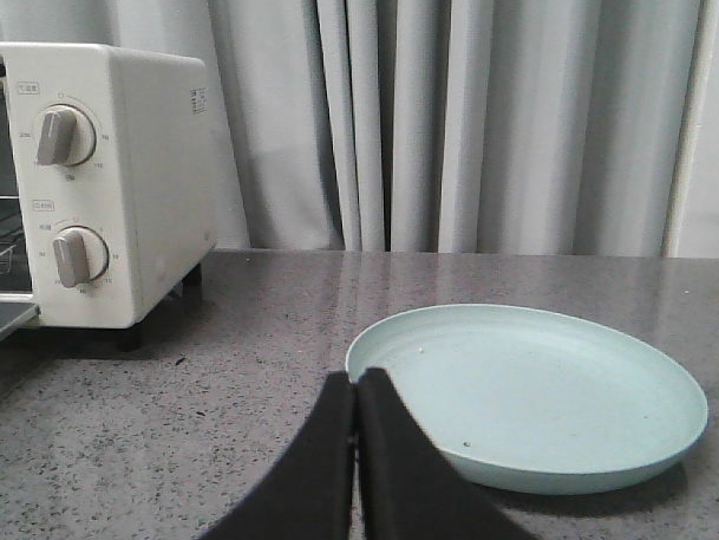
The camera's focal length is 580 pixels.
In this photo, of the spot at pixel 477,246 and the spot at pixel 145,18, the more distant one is the spot at pixel 477,246.
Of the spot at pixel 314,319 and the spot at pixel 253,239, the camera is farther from the spot at pixel 253,239.
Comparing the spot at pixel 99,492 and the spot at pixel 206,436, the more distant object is the spot at pixel 206,436.
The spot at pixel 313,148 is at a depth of 67.3 cm.
